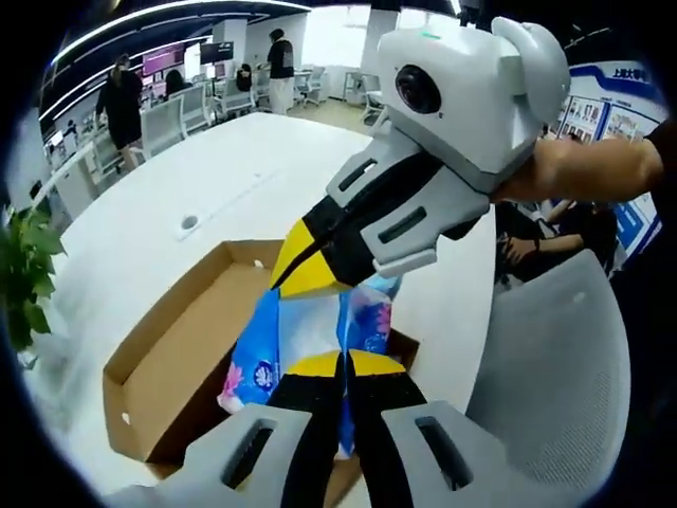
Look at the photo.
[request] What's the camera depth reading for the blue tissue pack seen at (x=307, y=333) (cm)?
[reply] 12.2 cm
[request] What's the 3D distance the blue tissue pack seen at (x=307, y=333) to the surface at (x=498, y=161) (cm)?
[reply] 12.6 cm
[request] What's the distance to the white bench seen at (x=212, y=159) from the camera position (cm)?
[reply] 57.2 cm
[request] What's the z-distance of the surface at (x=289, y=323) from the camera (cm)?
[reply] 12.3 cm
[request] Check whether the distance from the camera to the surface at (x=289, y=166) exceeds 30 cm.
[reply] yes
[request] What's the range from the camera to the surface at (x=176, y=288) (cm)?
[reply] 24.5 cm
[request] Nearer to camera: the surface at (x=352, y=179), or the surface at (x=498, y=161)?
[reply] the surface at (x=498, y=161)
